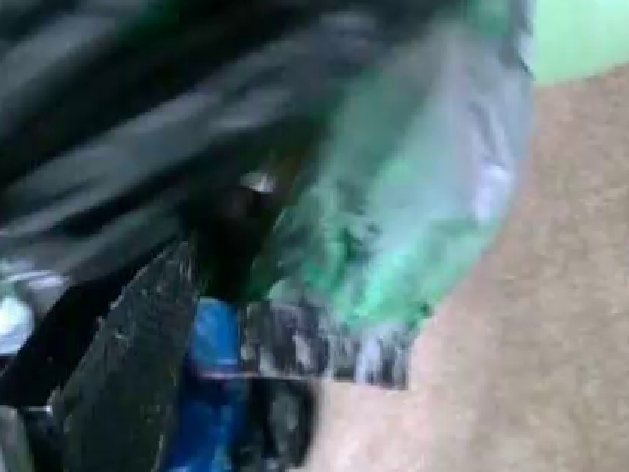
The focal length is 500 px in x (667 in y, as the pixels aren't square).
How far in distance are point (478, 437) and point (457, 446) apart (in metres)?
0.024

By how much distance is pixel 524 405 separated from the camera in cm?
36.8

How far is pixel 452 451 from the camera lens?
1.363ft

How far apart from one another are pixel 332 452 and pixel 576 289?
1.034ft

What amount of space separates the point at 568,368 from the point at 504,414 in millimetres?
60

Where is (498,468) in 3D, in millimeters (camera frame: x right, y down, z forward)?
(142, 135, 371)

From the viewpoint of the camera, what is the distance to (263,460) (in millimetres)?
634

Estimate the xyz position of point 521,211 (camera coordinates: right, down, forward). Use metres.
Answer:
(0.184, -0.016, 0.428)

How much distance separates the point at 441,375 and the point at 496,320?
6.9 cm

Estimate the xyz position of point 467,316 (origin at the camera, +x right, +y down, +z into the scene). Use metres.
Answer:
(0.142, 0.056, 0.448)

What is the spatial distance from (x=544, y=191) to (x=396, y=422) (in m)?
0.218

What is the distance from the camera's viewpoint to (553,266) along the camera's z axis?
15.02 inches

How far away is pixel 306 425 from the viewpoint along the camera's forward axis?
610mm

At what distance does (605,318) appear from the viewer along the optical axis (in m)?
0.331

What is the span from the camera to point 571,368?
343mm

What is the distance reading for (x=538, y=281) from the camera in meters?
0.391

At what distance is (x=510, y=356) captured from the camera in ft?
1.289
